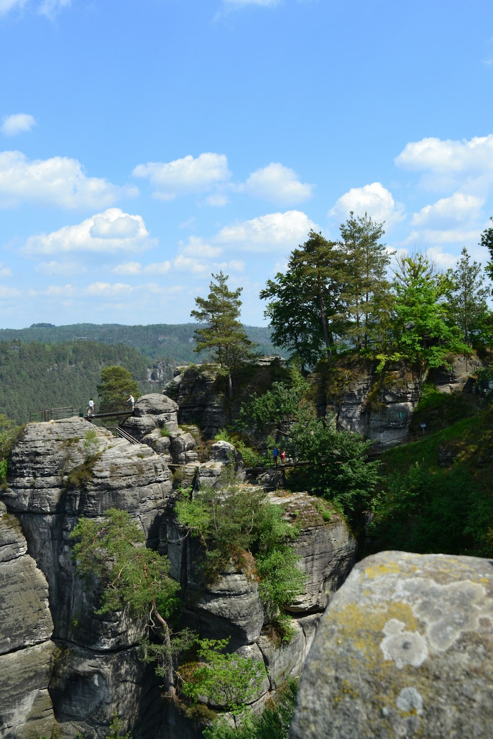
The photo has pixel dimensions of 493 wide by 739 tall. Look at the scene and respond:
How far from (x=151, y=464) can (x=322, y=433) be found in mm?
10003

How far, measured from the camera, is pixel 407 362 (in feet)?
112

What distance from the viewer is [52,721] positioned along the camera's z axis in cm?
2644

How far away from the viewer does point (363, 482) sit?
27.4m

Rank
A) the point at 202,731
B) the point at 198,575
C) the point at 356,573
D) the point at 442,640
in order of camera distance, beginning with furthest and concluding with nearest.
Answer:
the point at 198,575 > the point at 202,731 > the point at 356,573 > the point at 442,640

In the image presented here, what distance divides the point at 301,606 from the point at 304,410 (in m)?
12.9

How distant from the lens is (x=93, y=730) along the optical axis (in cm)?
2503

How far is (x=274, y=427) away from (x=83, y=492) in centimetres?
1361

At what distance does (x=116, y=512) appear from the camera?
25.6 meters

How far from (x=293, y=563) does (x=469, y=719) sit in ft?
68.9

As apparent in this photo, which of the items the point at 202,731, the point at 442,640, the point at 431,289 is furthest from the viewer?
the point at 431,289

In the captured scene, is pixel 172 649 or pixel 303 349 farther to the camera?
pixel 303 349

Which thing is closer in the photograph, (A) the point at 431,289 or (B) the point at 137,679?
(B) the point at 137,679

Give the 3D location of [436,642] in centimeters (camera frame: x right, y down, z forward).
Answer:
(151, 218, 399)

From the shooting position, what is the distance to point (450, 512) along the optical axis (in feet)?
72.3

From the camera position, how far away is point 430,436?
2980 centimetres

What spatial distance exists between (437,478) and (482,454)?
2542 mm

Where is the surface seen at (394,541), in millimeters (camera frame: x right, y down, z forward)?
(7234, 8413, 24406)

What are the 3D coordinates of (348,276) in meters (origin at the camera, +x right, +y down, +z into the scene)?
(7.60, -6.94, 37.31)

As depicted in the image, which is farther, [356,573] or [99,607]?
[99,607]

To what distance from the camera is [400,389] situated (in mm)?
33344

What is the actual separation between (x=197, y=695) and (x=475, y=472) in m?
16.3

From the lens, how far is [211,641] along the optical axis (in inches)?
882
